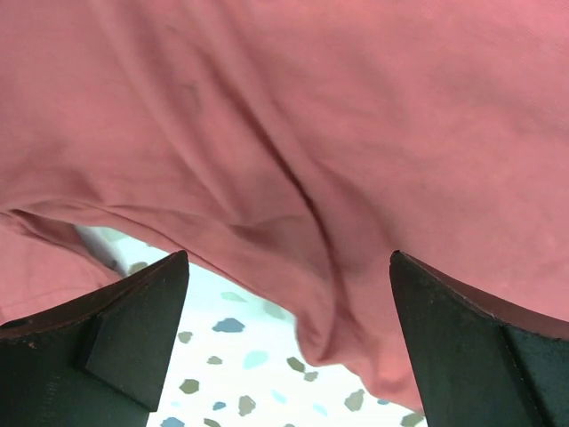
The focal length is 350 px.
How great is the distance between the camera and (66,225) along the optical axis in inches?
7.47

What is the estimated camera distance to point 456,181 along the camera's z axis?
0.159 metres

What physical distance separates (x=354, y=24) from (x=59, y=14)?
125 millimetres

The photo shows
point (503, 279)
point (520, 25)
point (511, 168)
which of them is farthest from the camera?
point (503, 279)

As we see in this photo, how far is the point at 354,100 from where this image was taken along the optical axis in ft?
0.493

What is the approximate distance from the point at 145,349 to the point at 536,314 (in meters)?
0.107

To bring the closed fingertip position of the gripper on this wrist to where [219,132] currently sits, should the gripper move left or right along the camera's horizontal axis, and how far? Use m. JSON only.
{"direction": "left", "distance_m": 0.032}

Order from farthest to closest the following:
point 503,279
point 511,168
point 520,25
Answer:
point 503,279 → point 511,168 → point 520,25

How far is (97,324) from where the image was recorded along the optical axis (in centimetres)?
8.0

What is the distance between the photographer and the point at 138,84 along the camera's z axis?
15.6 cm

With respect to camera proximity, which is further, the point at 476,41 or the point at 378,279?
the point at 378,279

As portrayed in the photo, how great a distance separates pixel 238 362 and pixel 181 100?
155 millimetres

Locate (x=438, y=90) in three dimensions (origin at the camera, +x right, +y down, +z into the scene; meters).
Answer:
(0.062, -0.054, 0.145)

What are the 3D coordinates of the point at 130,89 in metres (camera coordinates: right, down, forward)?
(-0.073, -0.059, 0.158)

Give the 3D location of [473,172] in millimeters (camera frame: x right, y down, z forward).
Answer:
(82, -21, 157)

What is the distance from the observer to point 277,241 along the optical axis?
181 millimetres

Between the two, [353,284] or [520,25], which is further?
[353,284]

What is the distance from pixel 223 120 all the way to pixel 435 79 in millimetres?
93

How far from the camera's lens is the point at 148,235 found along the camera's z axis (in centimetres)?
18.7

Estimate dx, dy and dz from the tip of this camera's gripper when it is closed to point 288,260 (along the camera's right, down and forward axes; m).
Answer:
(0.000, 0.004, 0.035)

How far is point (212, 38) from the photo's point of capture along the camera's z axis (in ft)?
0.479

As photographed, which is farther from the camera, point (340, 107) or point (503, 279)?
point (503, 279)

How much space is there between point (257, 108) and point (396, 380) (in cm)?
17.5

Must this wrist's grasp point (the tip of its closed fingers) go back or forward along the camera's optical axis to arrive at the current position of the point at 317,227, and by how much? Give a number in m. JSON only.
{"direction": "forward", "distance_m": 0.026}

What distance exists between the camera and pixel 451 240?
6.74 inches

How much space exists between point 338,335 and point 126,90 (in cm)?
16.6

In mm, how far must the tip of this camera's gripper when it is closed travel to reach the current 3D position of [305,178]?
41
